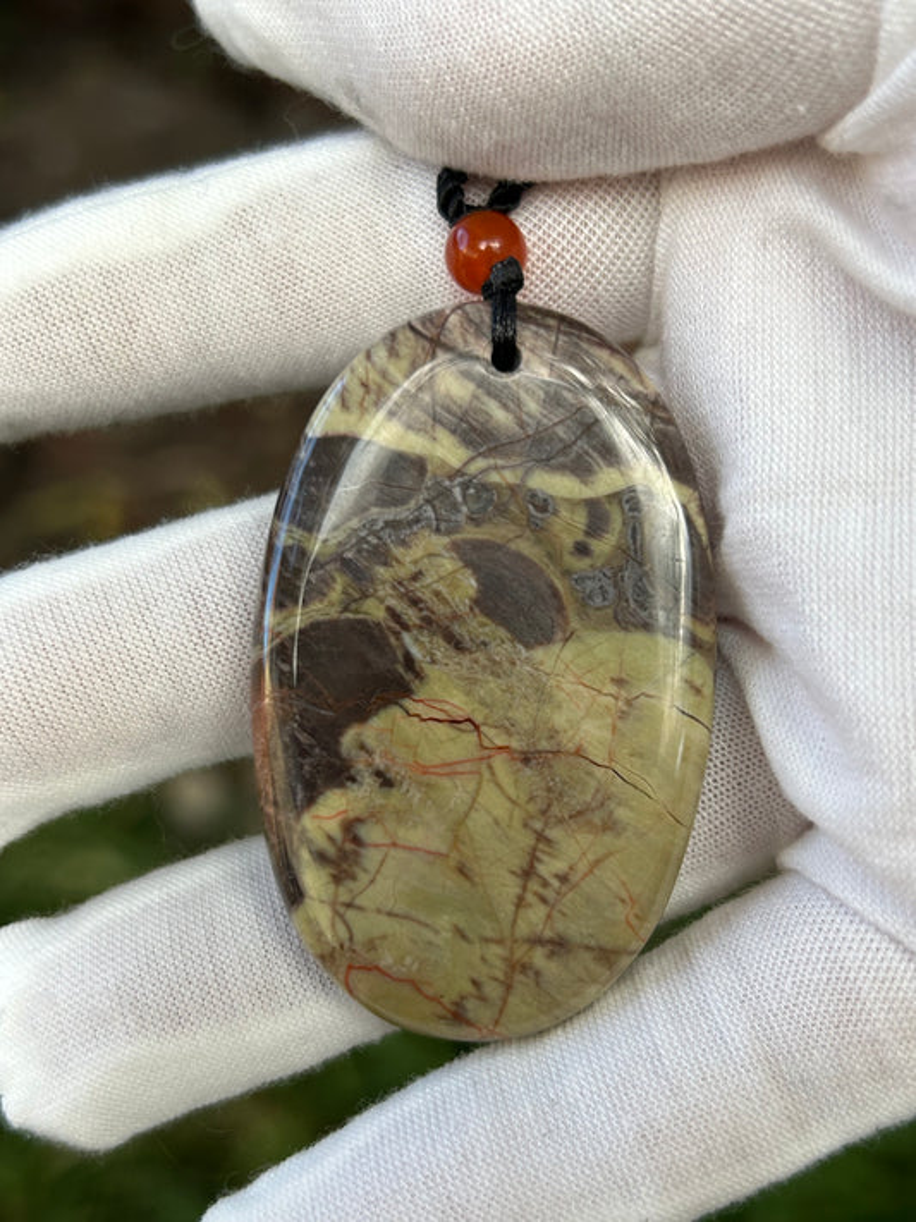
Input: Range to the polished agate pendant @ (482, 674)?
Output: 0.159m
Input: How far apart are the point at (435, 354) and the orange bead @ (482, 246) in real space, point to point?
Output: 0.010m
Input: Depth to the orange bead @ (482, 246), please.
Output: 0.160m
Input: Give an estimate of the distance between the polished agate pendant @ (482, 674) and the point at (198, 573).
Output: 0.028m
